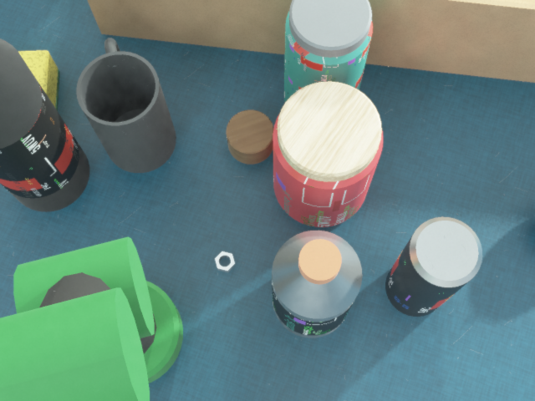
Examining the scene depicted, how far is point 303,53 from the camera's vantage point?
0.59 meters

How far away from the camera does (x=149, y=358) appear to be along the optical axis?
60.8 centimetres

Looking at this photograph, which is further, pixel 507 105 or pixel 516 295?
pixel 507 105

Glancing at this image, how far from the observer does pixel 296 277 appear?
0.54 meters

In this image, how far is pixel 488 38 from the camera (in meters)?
0.66

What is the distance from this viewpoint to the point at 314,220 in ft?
2.15

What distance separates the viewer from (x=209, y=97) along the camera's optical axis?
0.72 meters

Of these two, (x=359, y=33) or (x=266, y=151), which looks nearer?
(x=359, y=33)

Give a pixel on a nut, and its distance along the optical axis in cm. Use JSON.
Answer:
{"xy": [221, 256], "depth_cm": 66.5}

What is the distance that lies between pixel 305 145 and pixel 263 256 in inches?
5.72

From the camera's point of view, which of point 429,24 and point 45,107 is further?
point 429,24

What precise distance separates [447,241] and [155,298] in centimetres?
24.9

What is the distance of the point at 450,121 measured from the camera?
0.71 metres

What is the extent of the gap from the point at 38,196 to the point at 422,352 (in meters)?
0.36

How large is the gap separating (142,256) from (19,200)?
4.81 inches

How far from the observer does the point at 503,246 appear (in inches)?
26.40

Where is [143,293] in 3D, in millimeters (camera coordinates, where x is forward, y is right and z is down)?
(495, -84, 63)

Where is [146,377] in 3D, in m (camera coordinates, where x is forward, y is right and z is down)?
(0.415, -0.068, 0.100)

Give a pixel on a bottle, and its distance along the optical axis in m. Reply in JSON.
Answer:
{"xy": [314, 282], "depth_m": 0.523}
